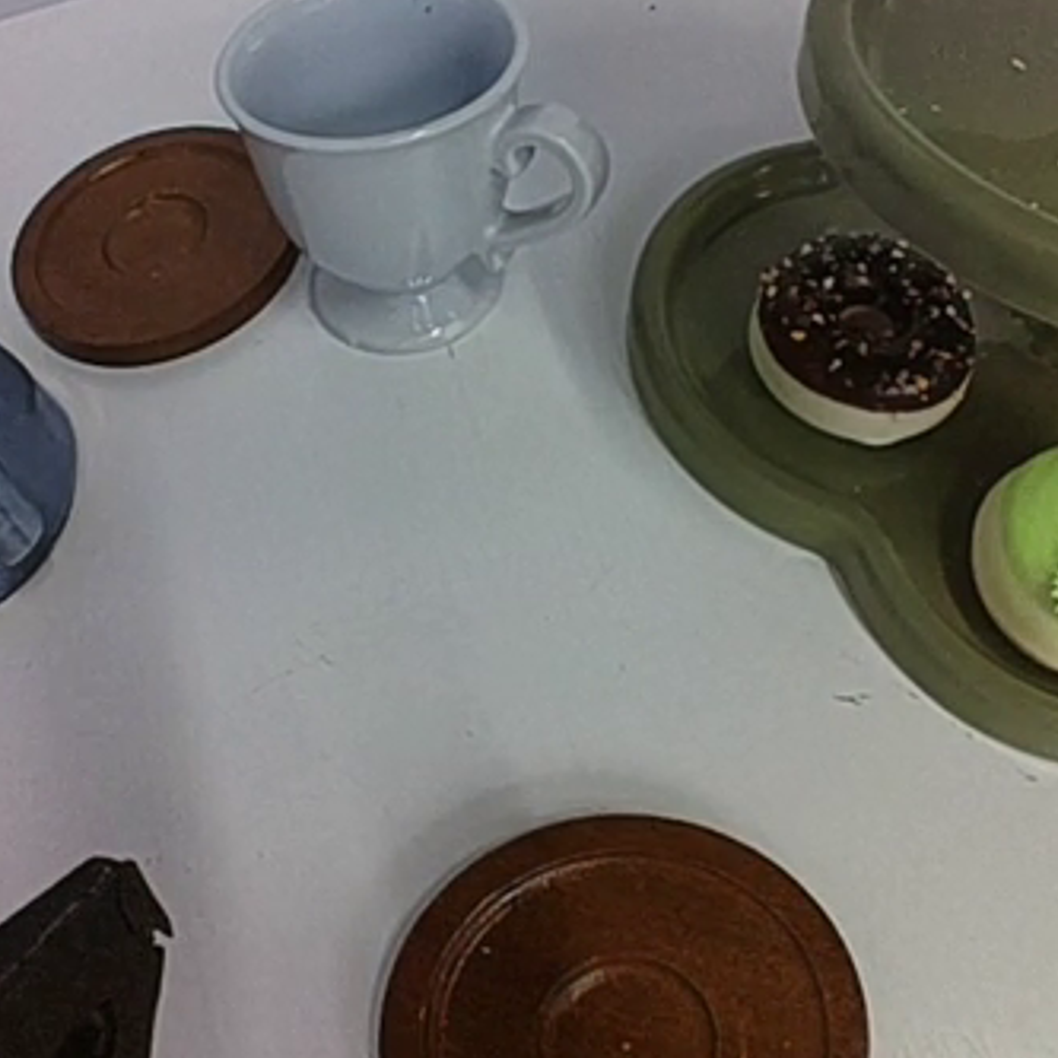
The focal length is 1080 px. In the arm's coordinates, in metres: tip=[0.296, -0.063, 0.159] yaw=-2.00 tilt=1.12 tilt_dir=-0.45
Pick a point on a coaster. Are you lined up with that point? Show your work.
Coaster: at (621, 986)
Spot straight below the gripper: (593, 1038)
Gap right in the image ≈ 0.006 m
Gap up in the image ≈ 0.013 m
Image right, in the arm's axes = (cos(yaw), sin(yaw)) = (cos(-2.00), sin(-2.00)) = (-0.416, -0.909)
Image up, in the arm's axes = (-sin(yaw), cos(yaw)) = (0.909, -0.416)
Move = gap right × image right + gap up × image up = 0.006 × (-0.416, -0.909) + 0.013 × (0.909, -0.416) = (0.009, -0.011) m
Goal = tip + move = (0.296, -0.063) + (0.009, -0.011) = (0.305, -0.074) m
Length of the move = √(0.009² + (-0.011)²) = 0.014 m
Lined up (within 0.02 m)? 0.014 < 0.02, so yes
